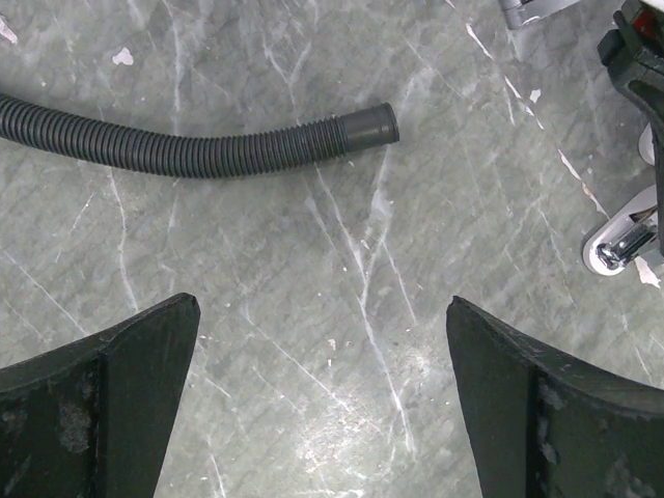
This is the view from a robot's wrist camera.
- depth check: the spot at (x=558, y=258) beyond the spot at (x=8, y=473)?
- yes
- Camera distance of the spot at (x=329, y=132)? Roughly is fine.
- 26 cm
- The spot at (x=136, y=453) — depth? Roughly is fine.
- 11 cm
- How much distance separates the camera from the spot at (x=463, y=449)? Roughly is fine.
- 30 cm
- Let me know the depth of the spot at (x=431, y=149). Roughly is fine.
- 29 cm
